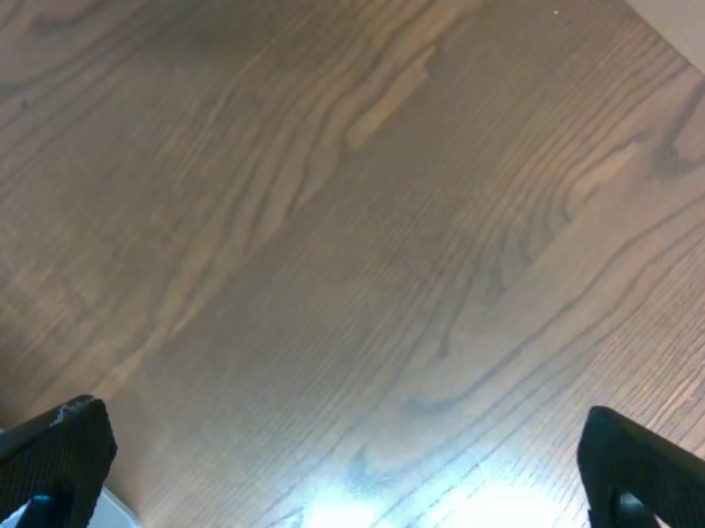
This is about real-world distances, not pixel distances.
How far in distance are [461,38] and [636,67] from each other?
16.2 centimetres

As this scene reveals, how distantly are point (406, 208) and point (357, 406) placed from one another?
0.176 m

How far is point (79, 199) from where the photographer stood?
0.417 metres

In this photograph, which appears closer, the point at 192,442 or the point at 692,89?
the point at 192,442

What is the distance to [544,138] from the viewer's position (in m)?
0.441

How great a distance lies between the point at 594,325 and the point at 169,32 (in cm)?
45.6

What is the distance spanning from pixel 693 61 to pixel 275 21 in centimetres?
38.3

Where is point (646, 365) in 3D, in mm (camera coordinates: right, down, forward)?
(258, 89, 433)

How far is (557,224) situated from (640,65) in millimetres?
168

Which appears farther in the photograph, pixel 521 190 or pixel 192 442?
pixel 521 190

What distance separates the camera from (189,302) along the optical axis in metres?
0.416

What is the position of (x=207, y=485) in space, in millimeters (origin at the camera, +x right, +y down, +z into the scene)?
(-122, 187, 408)

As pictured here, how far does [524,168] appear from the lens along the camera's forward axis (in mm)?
438

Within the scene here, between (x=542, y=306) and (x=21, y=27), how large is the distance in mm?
523

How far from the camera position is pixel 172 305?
16.37 inches

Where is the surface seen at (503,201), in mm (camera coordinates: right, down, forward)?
(133, -55, 436)

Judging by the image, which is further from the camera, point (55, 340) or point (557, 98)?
point (557, 98)

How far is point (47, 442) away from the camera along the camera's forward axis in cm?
7.5

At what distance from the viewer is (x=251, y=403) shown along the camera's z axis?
41.4cm

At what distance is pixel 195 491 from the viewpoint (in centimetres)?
40.7

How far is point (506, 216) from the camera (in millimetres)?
435
